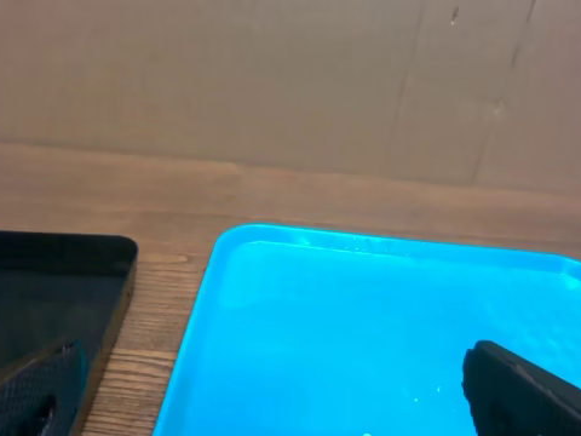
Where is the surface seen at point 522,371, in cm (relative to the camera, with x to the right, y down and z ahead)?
(4.5, 3.0, 7.7)

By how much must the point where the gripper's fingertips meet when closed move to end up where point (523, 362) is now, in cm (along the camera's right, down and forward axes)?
(5.1, -0.5, -1.5)

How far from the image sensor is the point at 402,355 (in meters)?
0.314

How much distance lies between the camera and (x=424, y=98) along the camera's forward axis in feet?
1.881

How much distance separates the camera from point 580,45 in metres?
0.540

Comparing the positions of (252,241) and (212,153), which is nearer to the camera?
(252,241)

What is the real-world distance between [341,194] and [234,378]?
33.0 centimetres

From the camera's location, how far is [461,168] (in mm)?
624

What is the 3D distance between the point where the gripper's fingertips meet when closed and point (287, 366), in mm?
212

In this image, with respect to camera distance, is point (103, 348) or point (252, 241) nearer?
point (103, 348)

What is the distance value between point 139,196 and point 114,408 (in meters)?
0.296

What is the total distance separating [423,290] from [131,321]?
0.269 metres

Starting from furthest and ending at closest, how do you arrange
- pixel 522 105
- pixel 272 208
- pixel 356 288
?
pixel 522 105
pixel 272 208
pixel 356 288

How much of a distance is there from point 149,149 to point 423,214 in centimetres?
41.6

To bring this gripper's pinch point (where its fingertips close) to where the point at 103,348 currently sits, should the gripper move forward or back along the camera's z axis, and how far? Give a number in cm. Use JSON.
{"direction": "forward", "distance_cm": 16.6}

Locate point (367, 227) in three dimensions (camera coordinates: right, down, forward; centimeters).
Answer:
(9.3, 1.1, 48.2)

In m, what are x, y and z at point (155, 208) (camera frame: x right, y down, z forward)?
(-0.163, -0.011, 0.468)

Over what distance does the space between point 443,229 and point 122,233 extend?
38.0 centimetres

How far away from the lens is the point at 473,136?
0.600 metres

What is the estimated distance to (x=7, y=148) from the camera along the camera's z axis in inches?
22.91

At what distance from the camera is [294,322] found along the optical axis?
33.2 centimetres

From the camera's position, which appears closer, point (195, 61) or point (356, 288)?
point (356, 288)

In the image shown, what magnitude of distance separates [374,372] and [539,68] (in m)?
0.501

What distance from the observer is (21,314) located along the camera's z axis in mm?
300

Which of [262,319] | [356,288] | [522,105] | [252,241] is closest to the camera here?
[262,319]

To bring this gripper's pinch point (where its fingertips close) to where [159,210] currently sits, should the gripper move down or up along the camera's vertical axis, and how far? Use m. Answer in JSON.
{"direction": "up", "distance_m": 0.043}

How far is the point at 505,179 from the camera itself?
2.078ft
